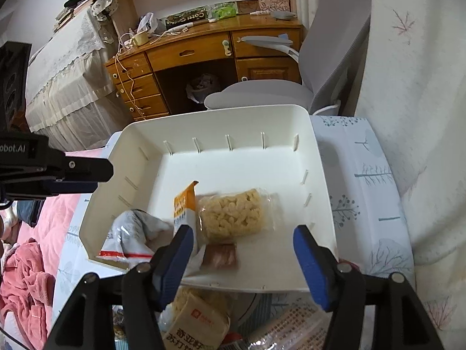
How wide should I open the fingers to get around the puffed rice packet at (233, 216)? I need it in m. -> 0.061
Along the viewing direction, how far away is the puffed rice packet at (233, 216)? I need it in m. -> 0.253
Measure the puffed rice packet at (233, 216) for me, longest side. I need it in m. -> 0.090
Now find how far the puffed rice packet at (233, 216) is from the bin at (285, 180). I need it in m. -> 0.106
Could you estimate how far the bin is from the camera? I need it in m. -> 0.306
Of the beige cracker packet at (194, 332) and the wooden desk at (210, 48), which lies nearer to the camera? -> beige cracker packet
